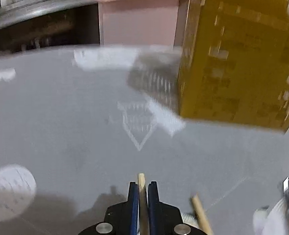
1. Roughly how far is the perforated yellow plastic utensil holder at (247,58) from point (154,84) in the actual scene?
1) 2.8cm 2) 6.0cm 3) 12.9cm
3
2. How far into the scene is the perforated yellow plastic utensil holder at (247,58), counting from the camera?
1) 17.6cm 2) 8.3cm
1
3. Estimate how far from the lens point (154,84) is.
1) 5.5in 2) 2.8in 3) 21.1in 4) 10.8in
4
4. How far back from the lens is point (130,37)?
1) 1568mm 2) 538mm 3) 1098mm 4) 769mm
3
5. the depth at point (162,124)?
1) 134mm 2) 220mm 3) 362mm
2
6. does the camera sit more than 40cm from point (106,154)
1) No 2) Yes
1
